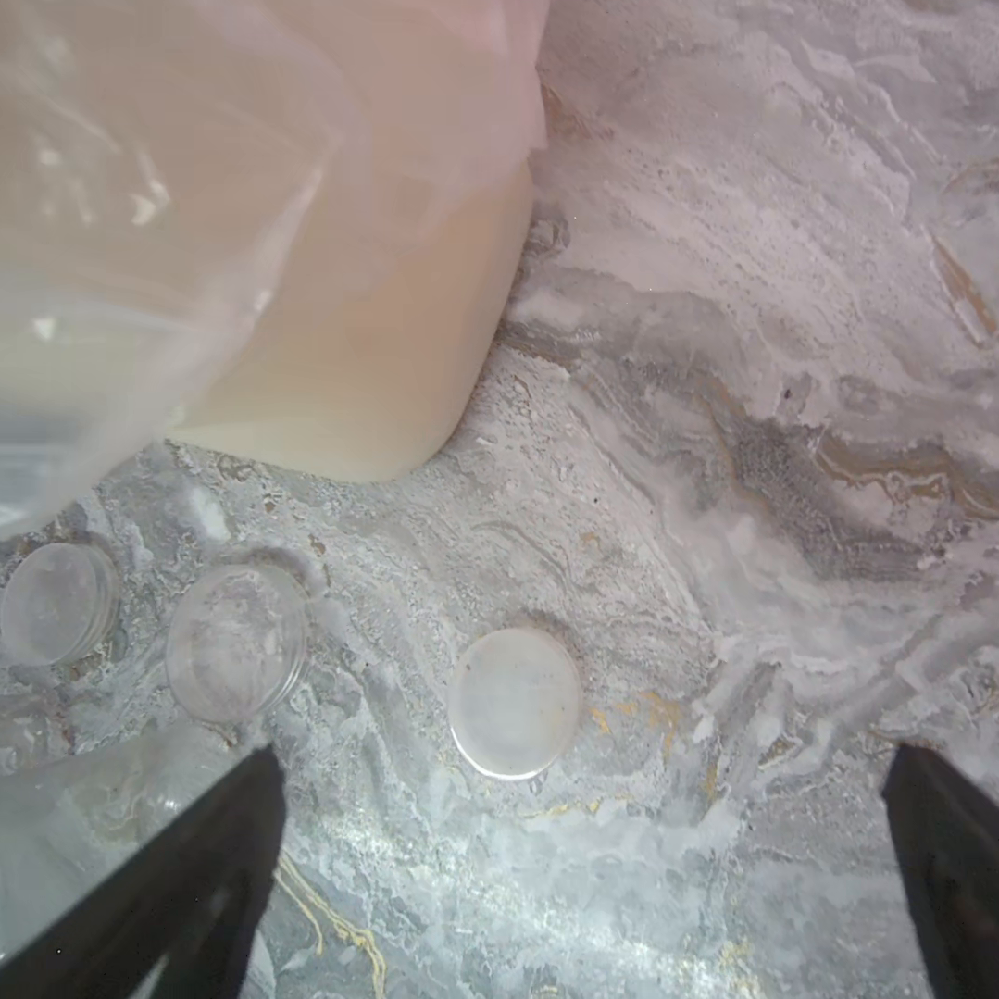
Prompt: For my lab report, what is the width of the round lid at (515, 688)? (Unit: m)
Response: Somewhere near 0.058 metres.

